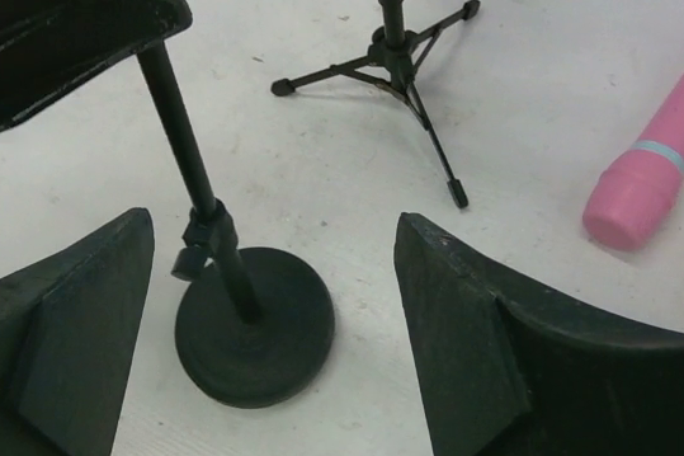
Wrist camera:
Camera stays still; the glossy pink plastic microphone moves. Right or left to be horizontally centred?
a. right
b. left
b. left
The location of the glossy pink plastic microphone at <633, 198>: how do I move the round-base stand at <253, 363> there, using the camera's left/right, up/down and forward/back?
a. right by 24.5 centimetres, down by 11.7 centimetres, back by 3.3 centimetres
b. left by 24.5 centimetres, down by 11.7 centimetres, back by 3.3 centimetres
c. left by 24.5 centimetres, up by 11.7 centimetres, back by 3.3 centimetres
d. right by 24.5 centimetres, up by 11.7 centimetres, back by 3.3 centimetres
d. right by 24.5 centimetres, up by 11.7 centimetres, back by 3.3 centimetres
